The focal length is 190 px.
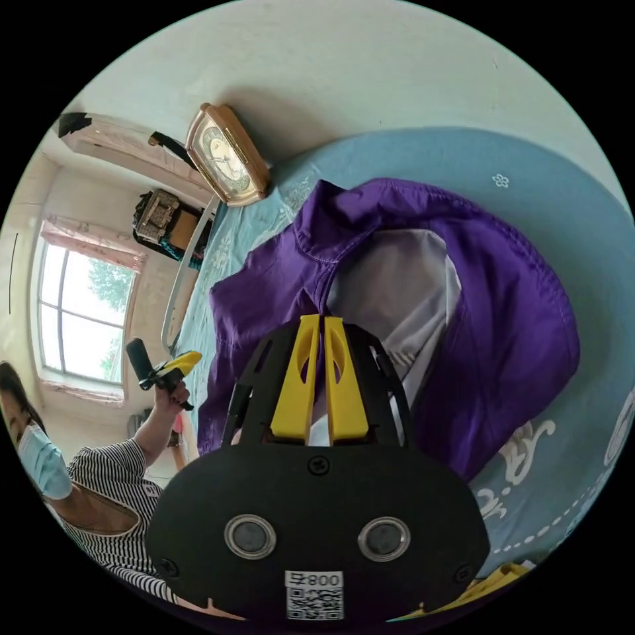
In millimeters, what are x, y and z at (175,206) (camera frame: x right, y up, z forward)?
(-1624, 1301, 1453)

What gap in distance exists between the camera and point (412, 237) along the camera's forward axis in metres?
0.204

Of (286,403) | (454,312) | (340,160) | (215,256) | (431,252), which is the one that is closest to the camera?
(286,403)

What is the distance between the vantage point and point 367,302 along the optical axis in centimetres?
22.8

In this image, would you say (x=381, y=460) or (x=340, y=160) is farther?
(x=340, y=160)

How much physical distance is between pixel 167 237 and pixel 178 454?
412.7 cm

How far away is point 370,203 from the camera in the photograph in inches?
7.19

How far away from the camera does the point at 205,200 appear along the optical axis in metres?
1.495

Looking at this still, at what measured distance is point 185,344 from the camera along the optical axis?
2.516 ft

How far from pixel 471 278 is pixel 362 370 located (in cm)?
13.1

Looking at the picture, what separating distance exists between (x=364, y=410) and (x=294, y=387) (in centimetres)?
3.0

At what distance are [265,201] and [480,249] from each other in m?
0.610

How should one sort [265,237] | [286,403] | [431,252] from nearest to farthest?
[286,403] → [431,252] → [265,237]

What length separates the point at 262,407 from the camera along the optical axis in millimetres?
65

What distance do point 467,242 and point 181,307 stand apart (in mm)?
3731

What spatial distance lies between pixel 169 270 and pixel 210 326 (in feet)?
9.507

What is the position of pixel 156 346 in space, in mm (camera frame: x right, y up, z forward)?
(-2994, -427, 2588)

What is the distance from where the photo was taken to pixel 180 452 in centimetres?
266.5

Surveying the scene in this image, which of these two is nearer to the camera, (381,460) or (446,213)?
(381,460)

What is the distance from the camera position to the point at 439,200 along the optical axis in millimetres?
128

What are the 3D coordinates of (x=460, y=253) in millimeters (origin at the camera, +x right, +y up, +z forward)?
(125, 63, 133)

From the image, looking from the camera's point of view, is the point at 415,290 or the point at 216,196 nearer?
the point at 415,290

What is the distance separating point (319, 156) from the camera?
1.258 ft
